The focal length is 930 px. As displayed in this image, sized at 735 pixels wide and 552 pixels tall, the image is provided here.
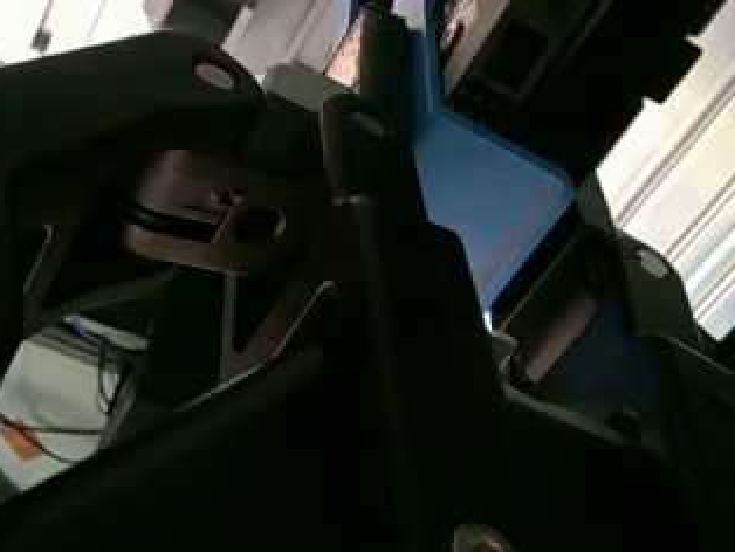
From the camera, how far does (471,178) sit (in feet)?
0.442

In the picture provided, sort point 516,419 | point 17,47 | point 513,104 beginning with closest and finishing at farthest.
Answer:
point 516,419 < point 513,104 < point 17,47

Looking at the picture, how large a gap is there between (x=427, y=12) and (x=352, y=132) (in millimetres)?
53

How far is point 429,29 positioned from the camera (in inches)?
6.03

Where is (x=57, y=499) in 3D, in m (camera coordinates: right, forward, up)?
(-0.022, 0.067, -0.015)

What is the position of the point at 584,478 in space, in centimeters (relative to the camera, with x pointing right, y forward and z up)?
(2.0, 8.9, -1.9)

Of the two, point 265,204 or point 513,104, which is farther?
point 513,104

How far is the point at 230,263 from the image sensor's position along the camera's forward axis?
11.3 centimetres

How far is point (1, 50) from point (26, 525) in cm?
45.4

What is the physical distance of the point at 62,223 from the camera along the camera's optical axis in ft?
0.321

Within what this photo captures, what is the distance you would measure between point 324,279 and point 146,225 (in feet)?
0.076

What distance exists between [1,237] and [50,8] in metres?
0.414

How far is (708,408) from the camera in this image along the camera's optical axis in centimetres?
9.7

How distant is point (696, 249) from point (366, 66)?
426 millimetres

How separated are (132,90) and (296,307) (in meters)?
0.030

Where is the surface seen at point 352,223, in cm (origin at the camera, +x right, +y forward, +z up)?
(-0.2, 9.7, 0.6)

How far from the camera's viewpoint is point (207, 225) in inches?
4.33

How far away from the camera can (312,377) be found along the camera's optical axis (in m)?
0.087

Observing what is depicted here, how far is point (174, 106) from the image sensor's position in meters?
0.103

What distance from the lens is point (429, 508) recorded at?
0.071 meters

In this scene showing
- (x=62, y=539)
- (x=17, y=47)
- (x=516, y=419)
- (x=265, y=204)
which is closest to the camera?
(x=62, y=539)

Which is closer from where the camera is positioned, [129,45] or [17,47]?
[129,45]

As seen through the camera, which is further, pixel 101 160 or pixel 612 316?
pixel 612 316
